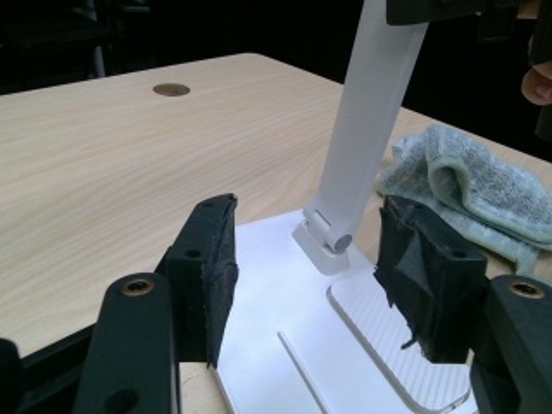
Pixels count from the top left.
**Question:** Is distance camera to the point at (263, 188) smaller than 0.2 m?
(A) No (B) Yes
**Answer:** A

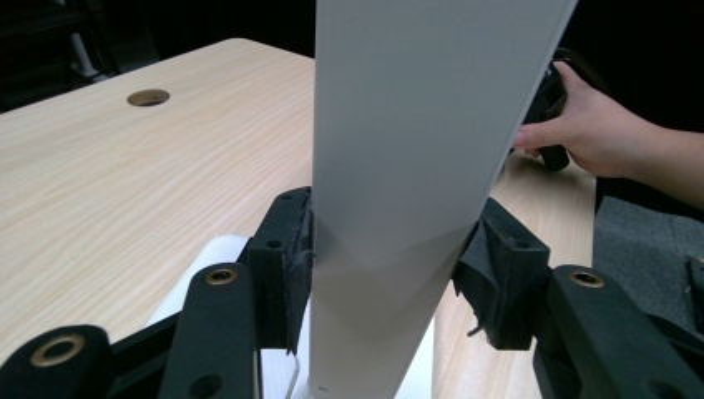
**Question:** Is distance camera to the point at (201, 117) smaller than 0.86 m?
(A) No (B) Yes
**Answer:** B

